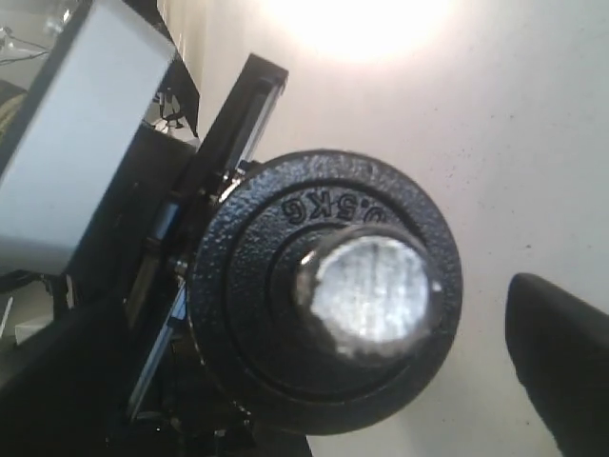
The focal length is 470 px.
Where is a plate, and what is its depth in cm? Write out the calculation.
Position in the image: (257, 267)
Opposite edges: (251, 412), (401, 172)
Apparent span = sqrt((401 - 251)^2 + (412 - 172)^2) = 283 px
Actual span ≈ 6.5 cm
Distance = focal length * actual span / apparent span = 470 * 6.5 / 283 = 10.8 cm
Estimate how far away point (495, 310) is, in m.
0.21
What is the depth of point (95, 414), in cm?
10.4
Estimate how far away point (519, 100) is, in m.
0.20
